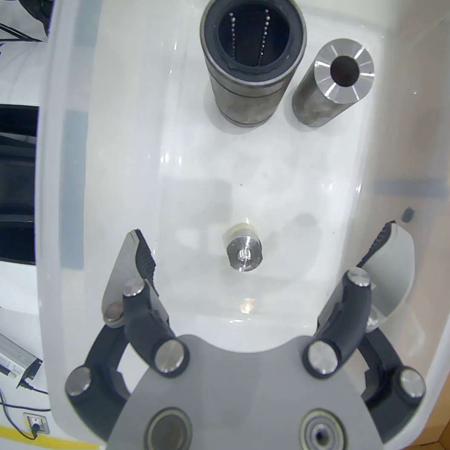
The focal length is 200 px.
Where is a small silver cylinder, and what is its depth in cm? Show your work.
Location: (339, 77)
Opposite edges: (308, 69), (360, 100)
Apparent span = √((360 - 308)² + (100 - 69)²) = 61 px
Real span ≈ 3.6 cm
Depth = focal length · real span / apparent span = 200 · 3.6 / 61 = 11.8 cm
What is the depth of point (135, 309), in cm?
7.4
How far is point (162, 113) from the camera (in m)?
0.157
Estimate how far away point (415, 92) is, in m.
0.130
